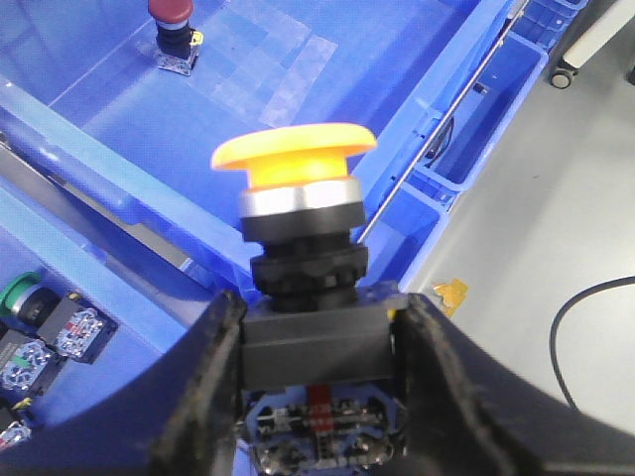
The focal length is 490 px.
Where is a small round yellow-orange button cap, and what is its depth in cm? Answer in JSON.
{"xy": [296, 154], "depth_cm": 10.7}
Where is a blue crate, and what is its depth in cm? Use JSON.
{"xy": [546, 20], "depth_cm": 116.8}
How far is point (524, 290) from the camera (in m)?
1.16
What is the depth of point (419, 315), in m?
0.10
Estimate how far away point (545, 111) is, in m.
1.40
